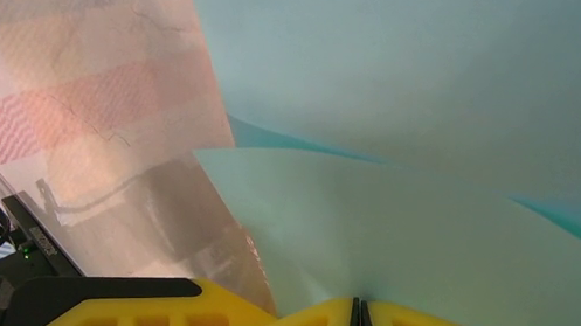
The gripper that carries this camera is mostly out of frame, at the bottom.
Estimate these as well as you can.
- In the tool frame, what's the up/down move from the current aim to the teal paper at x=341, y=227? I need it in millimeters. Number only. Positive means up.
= +21
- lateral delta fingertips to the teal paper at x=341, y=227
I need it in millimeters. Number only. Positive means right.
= -4
